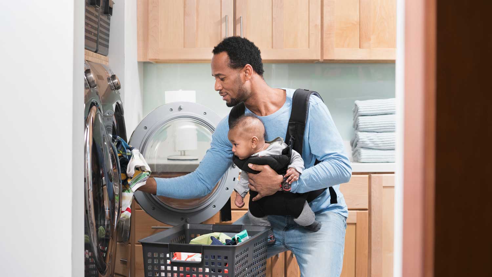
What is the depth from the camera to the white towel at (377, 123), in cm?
244.7
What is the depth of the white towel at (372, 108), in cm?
246.7
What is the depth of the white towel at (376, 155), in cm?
239.1
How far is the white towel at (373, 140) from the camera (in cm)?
241.0
